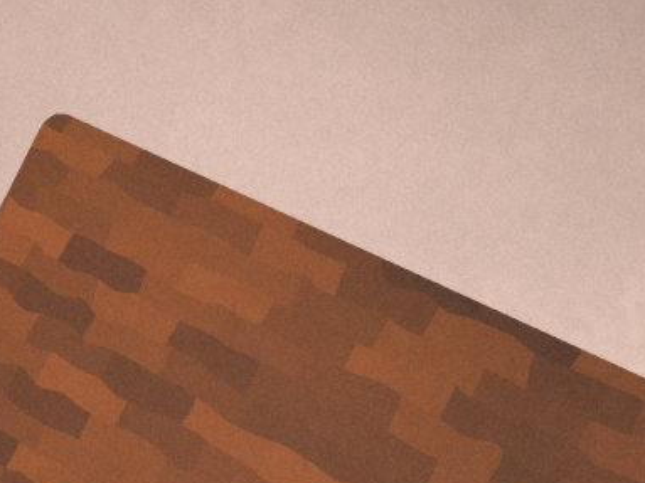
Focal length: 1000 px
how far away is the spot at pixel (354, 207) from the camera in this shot 39.7 centimeters.
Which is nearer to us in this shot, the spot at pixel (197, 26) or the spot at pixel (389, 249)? The spot at pixel (389, 249).
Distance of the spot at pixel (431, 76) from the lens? 39.7 centimeters.
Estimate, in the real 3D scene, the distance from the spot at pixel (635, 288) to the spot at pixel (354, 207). 11.4 centimeters.
